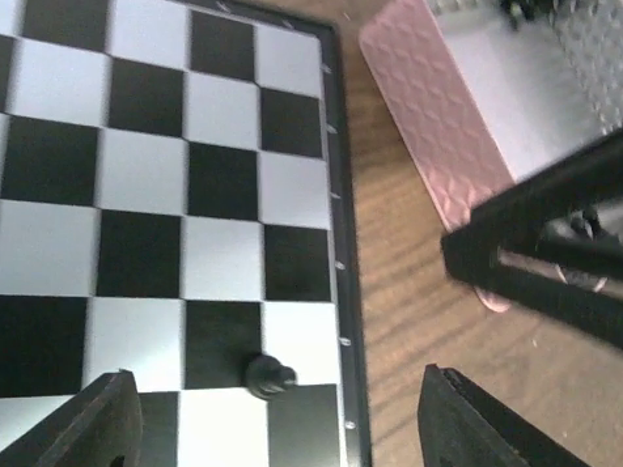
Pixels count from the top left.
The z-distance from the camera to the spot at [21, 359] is 156 millimeters.
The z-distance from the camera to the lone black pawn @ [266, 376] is 186 millimeters.
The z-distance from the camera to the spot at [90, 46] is 191 millimeters.
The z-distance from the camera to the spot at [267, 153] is 217 millimeters.
